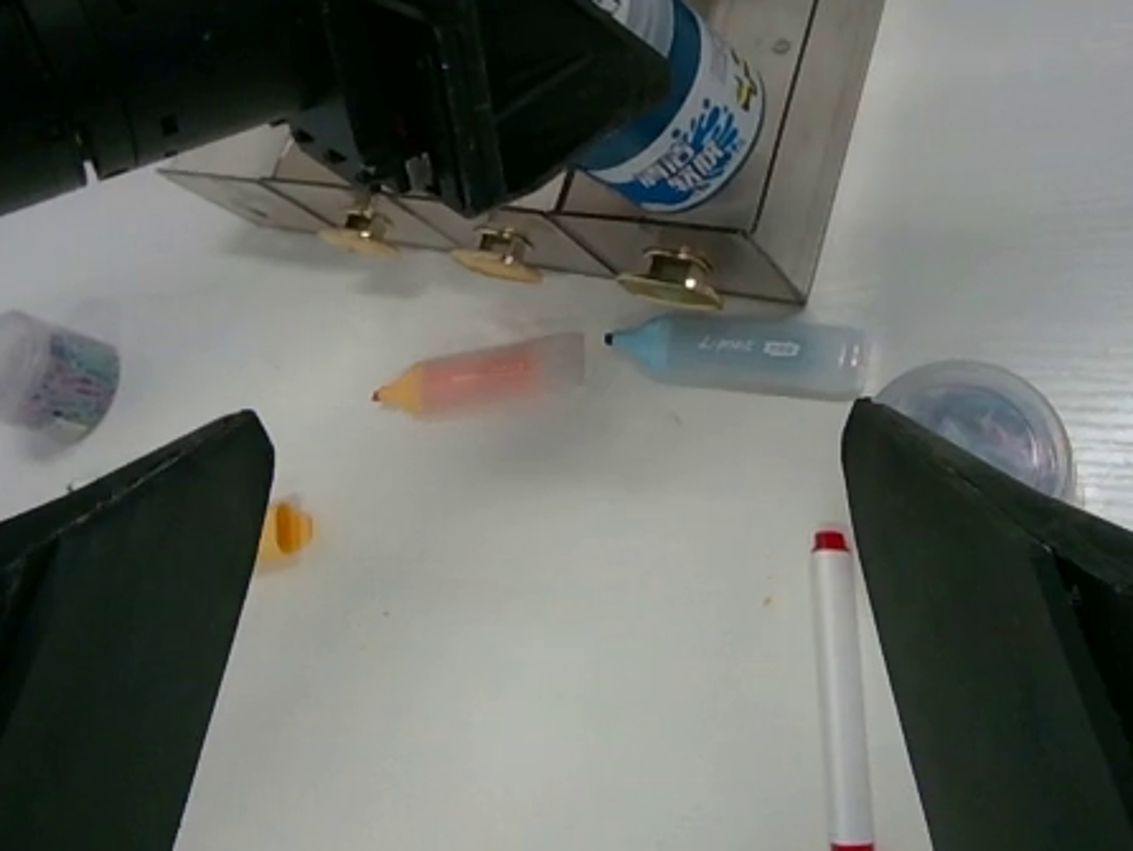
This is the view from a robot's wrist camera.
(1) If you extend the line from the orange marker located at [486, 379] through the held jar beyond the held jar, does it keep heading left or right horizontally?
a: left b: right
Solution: b
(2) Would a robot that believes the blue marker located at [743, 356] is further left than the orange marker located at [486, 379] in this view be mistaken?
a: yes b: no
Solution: a
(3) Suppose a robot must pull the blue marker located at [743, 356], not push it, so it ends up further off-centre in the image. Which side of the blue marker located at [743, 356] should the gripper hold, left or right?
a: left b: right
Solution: b
